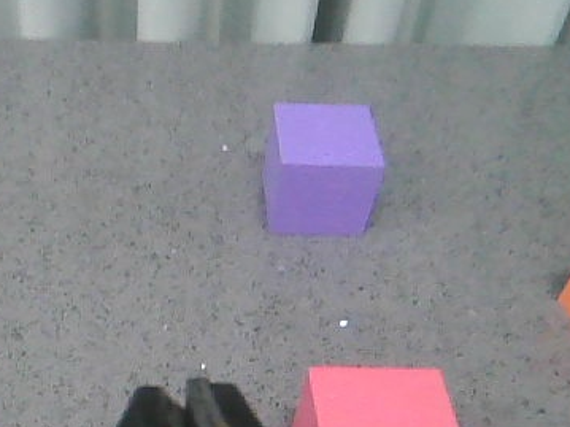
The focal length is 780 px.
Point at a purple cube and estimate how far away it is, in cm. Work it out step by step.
Location: (324, 169)
Edges: (323, 105), (323, 234)
Span in the image = 234 - 105 = 129 px
True span ~ 8.1 cm
Distance from the camera = focal length * true span / span in the image = 780 * 8.1 / 129 = 49.0 cm
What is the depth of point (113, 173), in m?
0.53
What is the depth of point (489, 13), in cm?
66.0
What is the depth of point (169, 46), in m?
0.65
